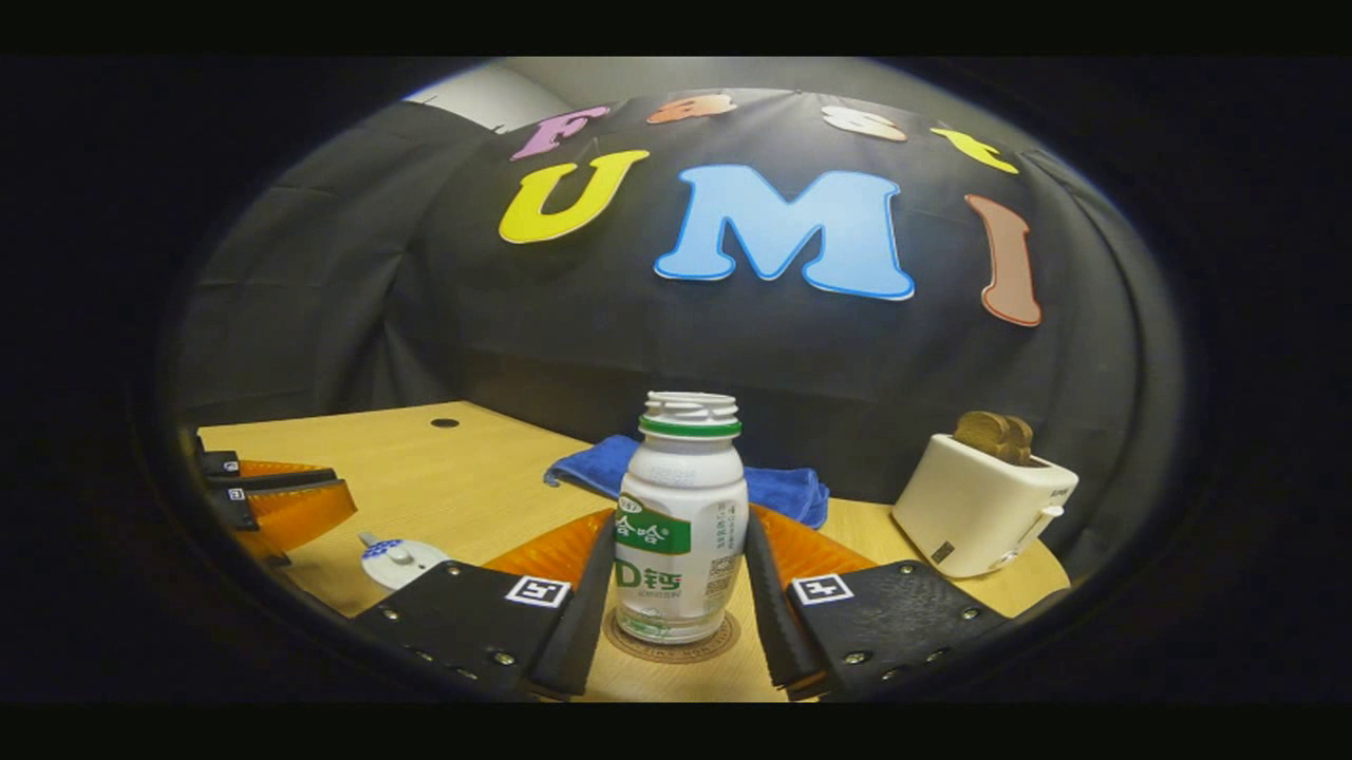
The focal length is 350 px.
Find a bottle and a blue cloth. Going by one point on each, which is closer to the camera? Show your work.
Bottle: pixel (682, 513), depth ≈ 11.6 cm
Blue cloth: pixel (767, 481), depth ≈ 43.7 cm
Comparison: 11.6 < 43.7
Answer: bottle
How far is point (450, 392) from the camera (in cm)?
74.9
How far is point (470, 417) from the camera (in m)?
0.649
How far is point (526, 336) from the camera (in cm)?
61.3
